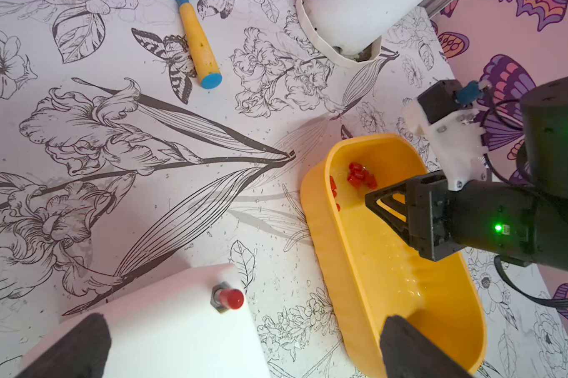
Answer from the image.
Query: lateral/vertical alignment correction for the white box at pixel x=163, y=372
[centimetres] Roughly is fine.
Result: 4 cm to the left / 6 cm down
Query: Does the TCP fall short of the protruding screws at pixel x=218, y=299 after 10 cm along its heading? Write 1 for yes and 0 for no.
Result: 0
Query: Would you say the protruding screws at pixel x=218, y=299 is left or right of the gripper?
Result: Left
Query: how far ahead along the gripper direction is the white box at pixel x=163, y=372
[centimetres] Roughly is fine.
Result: 2 cm
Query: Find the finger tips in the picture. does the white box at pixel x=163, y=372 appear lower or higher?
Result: Lower
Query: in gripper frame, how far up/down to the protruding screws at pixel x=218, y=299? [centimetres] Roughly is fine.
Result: 4 cm down
